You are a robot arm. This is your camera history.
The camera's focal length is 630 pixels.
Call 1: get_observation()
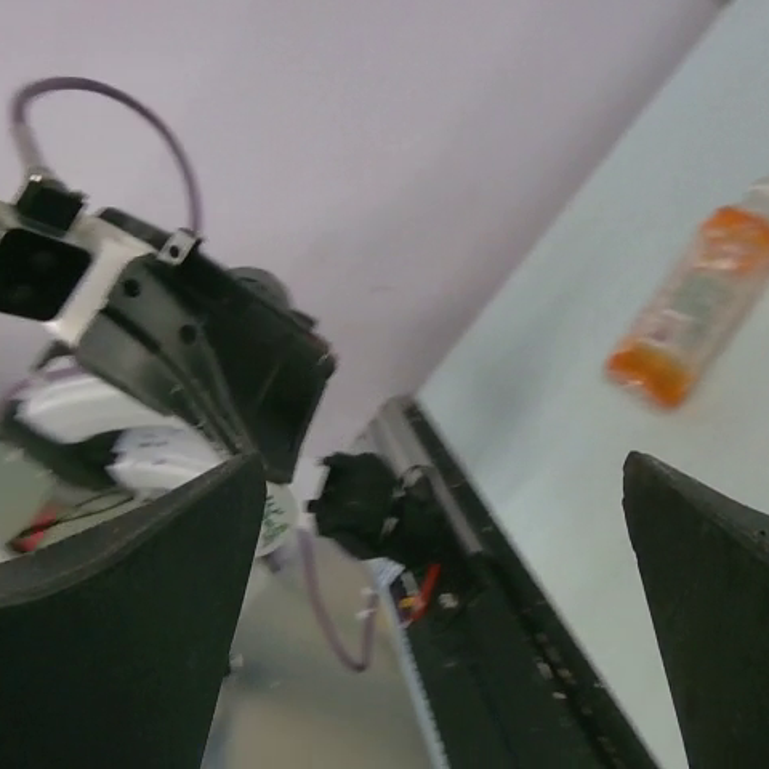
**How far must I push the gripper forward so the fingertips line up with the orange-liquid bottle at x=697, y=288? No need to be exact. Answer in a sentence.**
To be level with the orange-liquid bottle at x=697, y=288, the gripper must still advance 298 millimetres.

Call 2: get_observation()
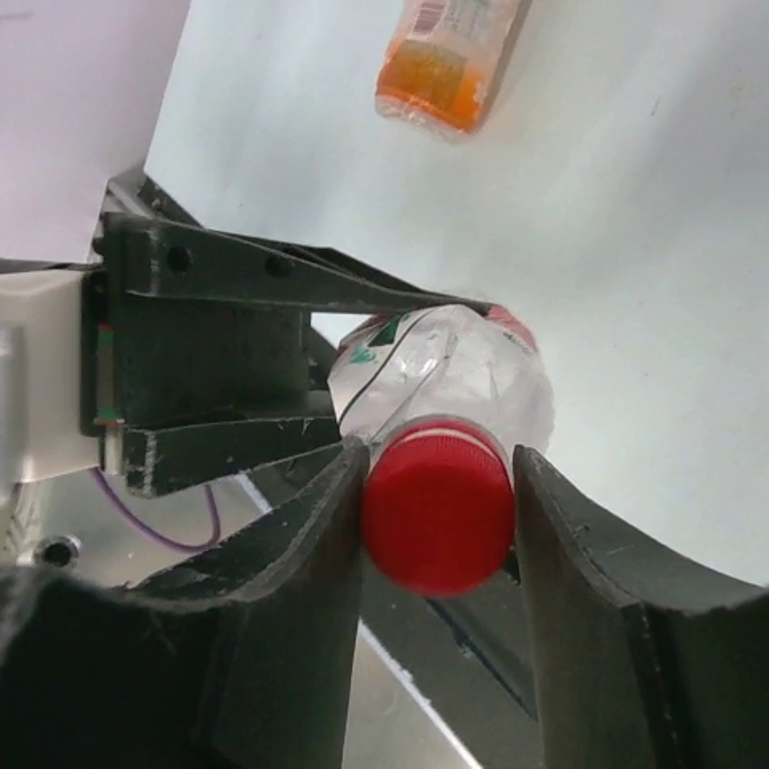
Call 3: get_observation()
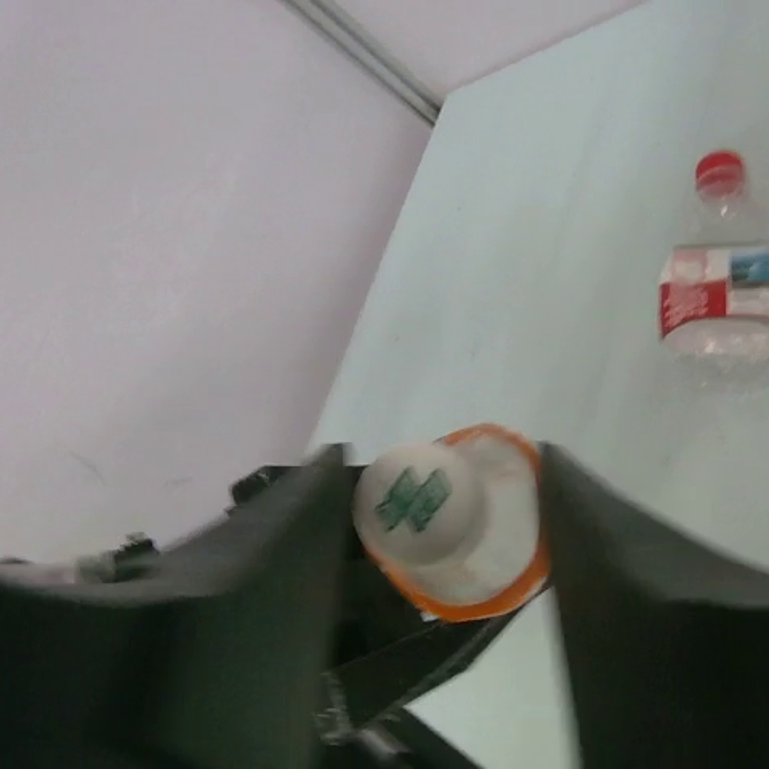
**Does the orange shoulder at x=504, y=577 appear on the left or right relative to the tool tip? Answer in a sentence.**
The side of the gripper that the orange shoulder at x=504, y=577 is on is the right.

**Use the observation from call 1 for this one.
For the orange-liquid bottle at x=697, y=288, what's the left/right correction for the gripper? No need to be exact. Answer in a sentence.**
Centering the tool tip on the orange-liquid bottle at x=697, y=288 calls for a sideways translation of 203 millimetres to the right.

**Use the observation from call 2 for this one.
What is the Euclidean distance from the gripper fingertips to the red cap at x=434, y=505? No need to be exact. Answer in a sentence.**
The red cap at x=434, y=505 is located 28 millimetres from the end effector's fingertips.

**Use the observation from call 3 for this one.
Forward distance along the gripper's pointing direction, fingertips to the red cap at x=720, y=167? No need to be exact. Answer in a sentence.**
The forward offset of the red cap at x=720, y=167 from the gripper's fingertips along the gripper's axis is 310 millimetres.

